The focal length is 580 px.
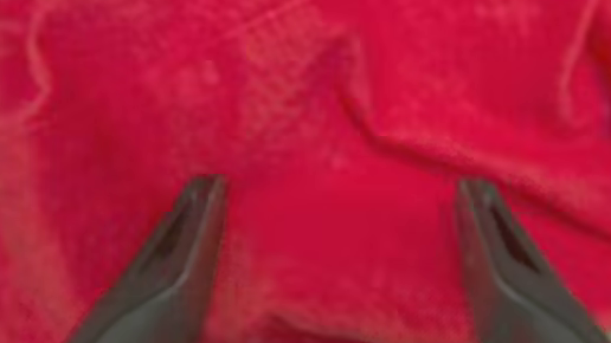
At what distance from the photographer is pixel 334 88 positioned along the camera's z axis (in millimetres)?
111

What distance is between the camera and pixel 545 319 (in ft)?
0.241

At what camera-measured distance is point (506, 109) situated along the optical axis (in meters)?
0.105

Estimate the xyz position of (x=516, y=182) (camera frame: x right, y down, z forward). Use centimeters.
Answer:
(4.0, 0.2, 10.7)

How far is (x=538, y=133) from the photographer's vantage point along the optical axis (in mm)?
106

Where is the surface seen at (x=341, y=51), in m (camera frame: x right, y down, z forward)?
(0.007, -0.023, 0.109)

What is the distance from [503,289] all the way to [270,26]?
62 mm

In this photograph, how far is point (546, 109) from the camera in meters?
0.103

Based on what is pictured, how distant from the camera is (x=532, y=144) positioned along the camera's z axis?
10.6 centimetres

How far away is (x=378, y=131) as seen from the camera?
0.108 m

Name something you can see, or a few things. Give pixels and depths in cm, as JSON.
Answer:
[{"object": "garment", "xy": [322, 18], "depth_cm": 10.8}]

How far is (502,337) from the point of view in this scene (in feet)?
0.266
